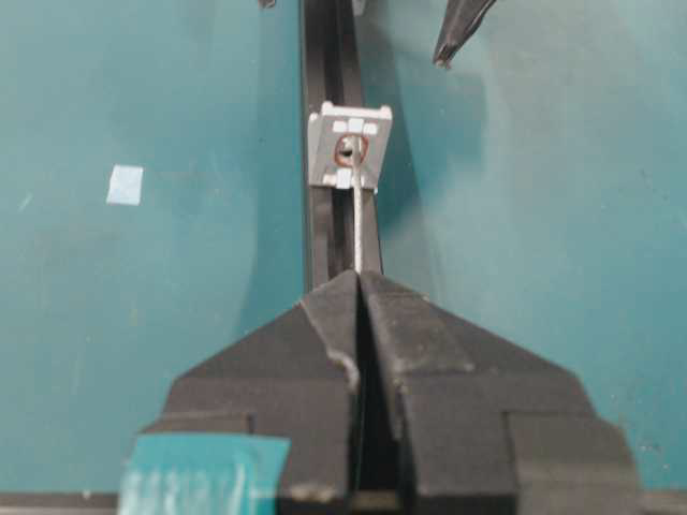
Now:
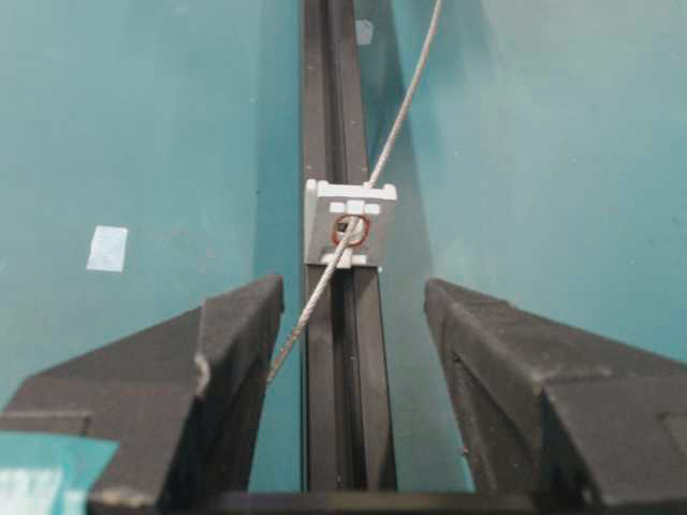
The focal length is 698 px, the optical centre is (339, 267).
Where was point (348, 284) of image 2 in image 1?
[347, 201]
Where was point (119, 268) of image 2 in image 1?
[136, 201]
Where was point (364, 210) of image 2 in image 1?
[363, 130]
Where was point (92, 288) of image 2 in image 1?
[113, 218]
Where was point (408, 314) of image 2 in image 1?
[401, 244]
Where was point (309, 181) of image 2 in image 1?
[311, 115]
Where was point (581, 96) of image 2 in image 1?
[559, 60]
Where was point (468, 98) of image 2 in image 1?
[454, 60]
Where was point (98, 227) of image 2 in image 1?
[116, 166]
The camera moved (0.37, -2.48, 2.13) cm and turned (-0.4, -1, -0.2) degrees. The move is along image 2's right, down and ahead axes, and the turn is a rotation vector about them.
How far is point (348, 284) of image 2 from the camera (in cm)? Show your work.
In image 1: (347, 201)
Lens distortion: small
Without the rotation = (347, 201) rotated by (0.4, 1, 0.2) degrees = (359, 196)
Parallax in y = 196 - 284 = -88 px
Pixels from centre = 196 - 267 = -71 px
Depth = (focal length · move down - pixels from centre · move ahead) / parallax = (698 · (-2.48) - (-71) · 2.13) / (-88) = (-1731.04 - (-151.23)) / (-88) = -1579.81 / (-88) = 18.0 cm
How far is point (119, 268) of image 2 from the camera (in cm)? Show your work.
In image 1: (136, 201)
Lens distortion: small
Without the rotation = (136, 201) rotated by (0.4, 1, 0.2) degrees = (149, 196)
Parallax in y = 196 - 268 = -72 px
Pixels from centre = 196 - 267 = -71 px
Depth = (focal length · move down - pixels from centre · move ahead) / parallax = (698 · (-2.48) - (-71) · 2.13) / (-72) = (-1731.04 - (-151.23)) / (-72) = -1579.81 / (-72) = 21.9 cm
